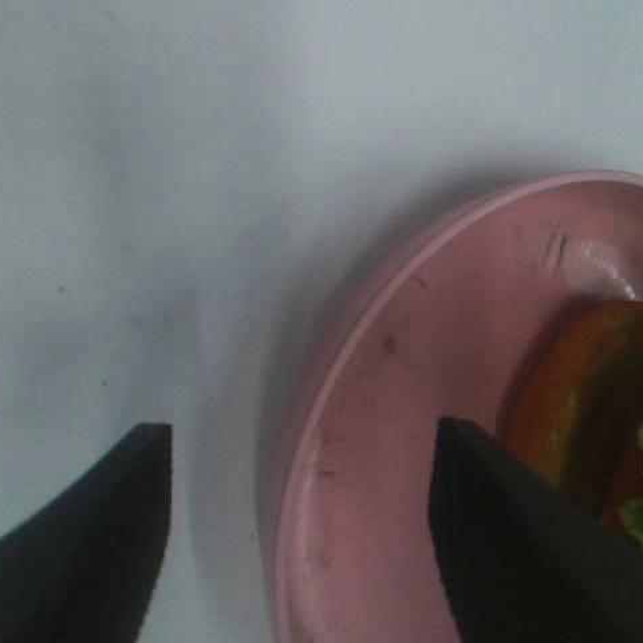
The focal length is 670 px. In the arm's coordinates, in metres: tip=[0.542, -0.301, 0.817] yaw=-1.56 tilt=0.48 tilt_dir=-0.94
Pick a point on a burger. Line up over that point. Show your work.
Burger: at (619, 418)
Spot straight below the gripper: (227, 408)
Gap right in the image ≈ 0.115 m
Gap up in the image ≈ -0.010 m
Image right, in the arm's axes = (cos(yaw), sin(yaw)) = (cos(-1.56), sin(-1.56)) = (0.011, -1.000)
Image up, in the arm's axes = (-sin(yaw), cos(yaw)) = (1.000, 0.011)
Move = gap right × image right + gap up × image up = 0.115 × (0.011, -1.000) + (-0.010) × (1.000, 0.011) = (-0.009, -0.115) m
Goal = tip + move = (0.542, -0.301) + (-0.009, -0.115) = (0.533, -0.416) m
Distance to move = √((-0.009)² + (-0.115)²) = 0.115 m
Lined up to begin with (within 0.02 m)? 0.115 ≥ 0.02, so no
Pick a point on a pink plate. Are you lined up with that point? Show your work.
Pink plate: at (590, 233)
Spot straight below the gripper: (227, 408)
Gap right in the image ≈ 0.114 m
Gap up in the image ≈ 0.044 m
Image right, in the arm's axes = (cos(yaw), sin(yaw)) = (cos(-1.56), sin(-1.56)) = (0.011, -1.000)
Image up, in the arm's axes = (-sin(yaw), cos(yaw)) = (1.000, 0.011)
Move = gap right × image right + gap up × image up = 0.114 × (0.011, -1.000) + 0.044 × (1.000, 0.011) = (0.045, -0.114) m
Goal = tip + move = (0.542, -0.301) + (0.045, -0.114) = (0.587, -0.415) m
Distance to move = √(0.045² + (-0.114)²) = 0.123 m
Lined up (within 0.02 m)? 0.123 ≥ 0.02, so no
